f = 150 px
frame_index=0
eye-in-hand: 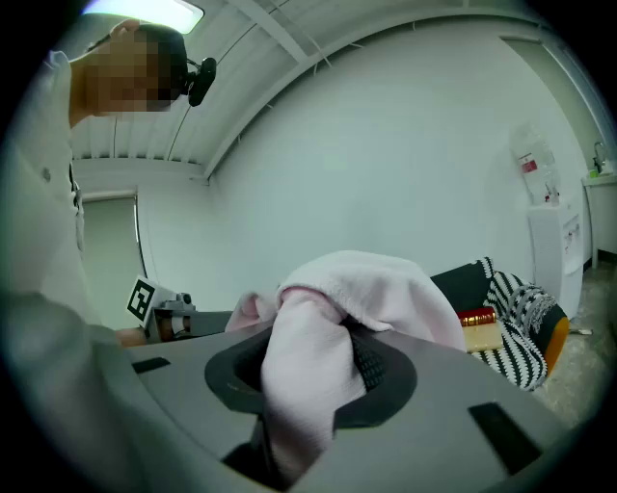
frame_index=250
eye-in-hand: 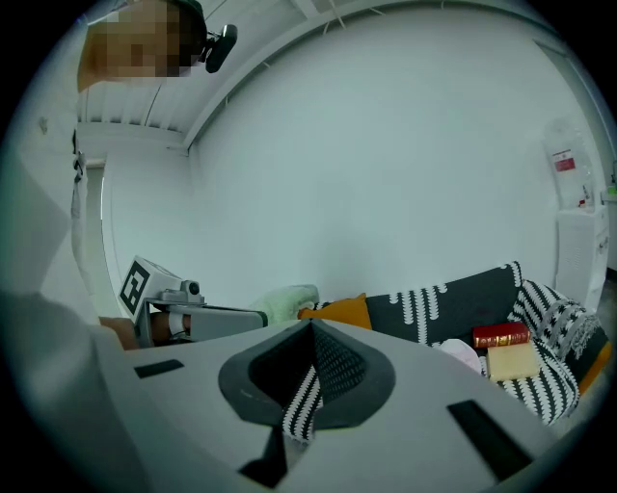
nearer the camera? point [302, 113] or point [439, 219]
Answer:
point [439, 219]
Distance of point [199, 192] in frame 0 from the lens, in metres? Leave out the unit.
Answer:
1.653
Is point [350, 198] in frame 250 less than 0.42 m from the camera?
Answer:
No.
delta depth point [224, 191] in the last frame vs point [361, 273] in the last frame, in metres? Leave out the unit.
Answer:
0.434
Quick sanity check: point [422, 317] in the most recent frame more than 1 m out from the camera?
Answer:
No.
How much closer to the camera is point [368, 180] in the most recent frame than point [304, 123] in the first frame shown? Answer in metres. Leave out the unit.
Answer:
0.410
